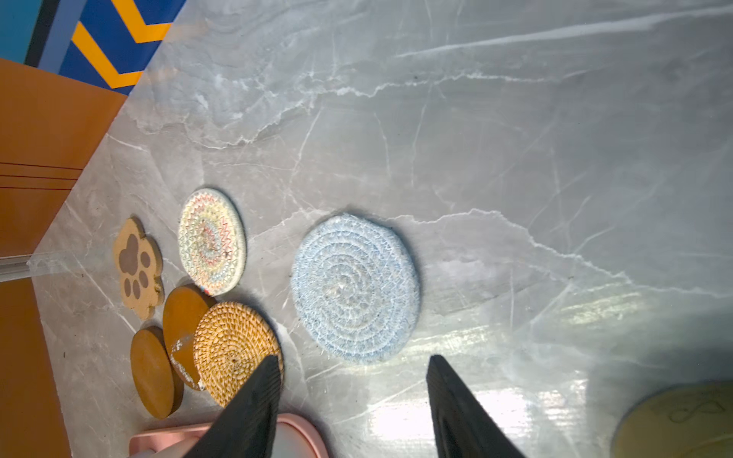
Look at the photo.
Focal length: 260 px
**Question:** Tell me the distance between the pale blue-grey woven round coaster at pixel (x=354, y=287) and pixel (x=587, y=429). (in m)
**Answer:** 0.147 metres

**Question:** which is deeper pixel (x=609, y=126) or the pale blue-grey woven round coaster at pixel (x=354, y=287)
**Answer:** the pale blue-grey woven round coaster at pixel (x=354, y=287)

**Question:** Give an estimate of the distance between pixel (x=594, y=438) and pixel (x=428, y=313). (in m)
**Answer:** 0.099 metres

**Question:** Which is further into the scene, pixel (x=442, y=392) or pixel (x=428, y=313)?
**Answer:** pixel (x=428, y=313)

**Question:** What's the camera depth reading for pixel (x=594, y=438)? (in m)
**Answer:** 0.135 metres

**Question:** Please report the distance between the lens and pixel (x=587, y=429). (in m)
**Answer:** 0.136 metres

